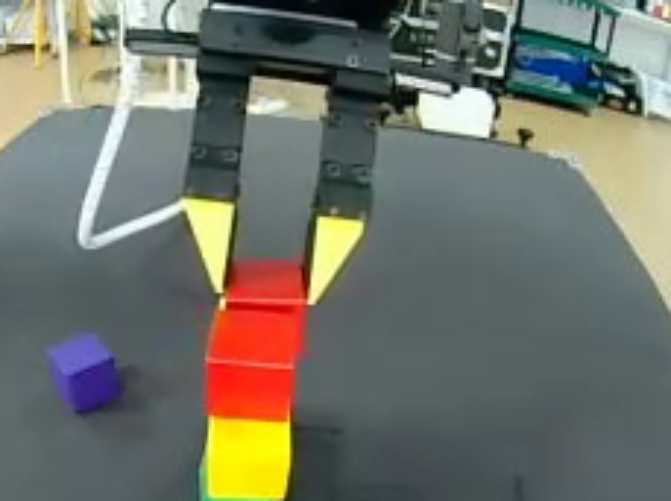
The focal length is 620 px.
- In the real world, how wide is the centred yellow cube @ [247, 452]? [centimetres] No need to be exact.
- Around 3 centimetres
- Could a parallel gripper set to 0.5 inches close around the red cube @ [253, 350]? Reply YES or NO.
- NO
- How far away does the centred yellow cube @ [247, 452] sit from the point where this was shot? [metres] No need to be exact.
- Around 0.23 metres
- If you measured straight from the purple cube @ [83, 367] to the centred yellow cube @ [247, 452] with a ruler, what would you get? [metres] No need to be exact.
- Around 0.14 metres
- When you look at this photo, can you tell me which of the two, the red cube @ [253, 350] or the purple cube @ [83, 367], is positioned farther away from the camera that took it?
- The purple cube
